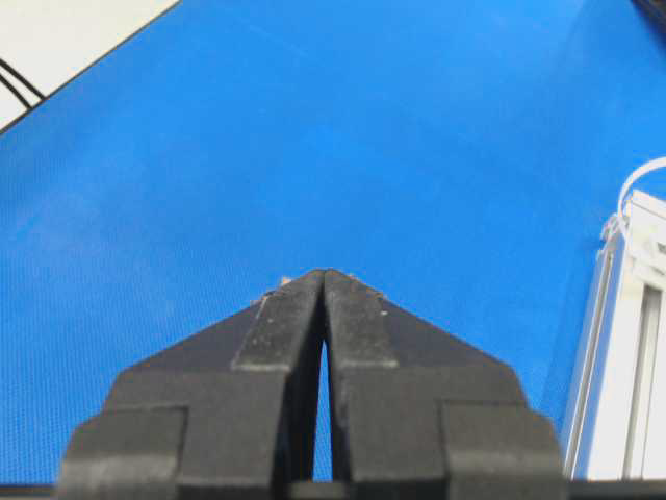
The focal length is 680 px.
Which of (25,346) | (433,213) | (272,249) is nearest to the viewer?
(25,346)

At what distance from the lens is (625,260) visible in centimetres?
29.2

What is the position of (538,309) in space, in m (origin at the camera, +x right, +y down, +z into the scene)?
(0.093, 0.022, 0.301)

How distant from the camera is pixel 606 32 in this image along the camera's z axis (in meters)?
0.481

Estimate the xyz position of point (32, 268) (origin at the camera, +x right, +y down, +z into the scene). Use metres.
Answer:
(-0.115, 0.003, 0.262)

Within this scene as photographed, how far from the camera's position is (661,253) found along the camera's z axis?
0.952 feet

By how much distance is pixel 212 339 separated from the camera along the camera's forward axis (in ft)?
0.326

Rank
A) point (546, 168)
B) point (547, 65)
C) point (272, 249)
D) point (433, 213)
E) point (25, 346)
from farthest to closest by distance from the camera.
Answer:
point (547, 65)
point (546, 168)
point (433, 213)
point (272, 249)
point (25, 346)

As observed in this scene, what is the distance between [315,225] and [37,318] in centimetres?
12.2

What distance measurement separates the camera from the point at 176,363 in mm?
87

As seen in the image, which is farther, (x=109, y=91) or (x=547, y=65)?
(x=547, y=65)

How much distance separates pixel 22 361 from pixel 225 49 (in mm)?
213

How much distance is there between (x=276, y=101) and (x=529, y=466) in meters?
0.310

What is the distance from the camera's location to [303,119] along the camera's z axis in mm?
351

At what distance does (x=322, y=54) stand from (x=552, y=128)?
0.140 metres

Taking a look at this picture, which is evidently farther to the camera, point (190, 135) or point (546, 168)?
point (546, 168)

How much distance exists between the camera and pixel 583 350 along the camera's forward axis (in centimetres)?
28.5

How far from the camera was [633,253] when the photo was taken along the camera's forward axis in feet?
0.948

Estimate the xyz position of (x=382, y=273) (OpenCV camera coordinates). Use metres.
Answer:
(0.023, 0.006, 0.296)

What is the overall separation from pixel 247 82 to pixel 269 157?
0.058m

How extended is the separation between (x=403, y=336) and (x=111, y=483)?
0.049 m

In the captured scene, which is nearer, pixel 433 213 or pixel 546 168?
pixel 433 213

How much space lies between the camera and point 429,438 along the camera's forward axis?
0.237ft
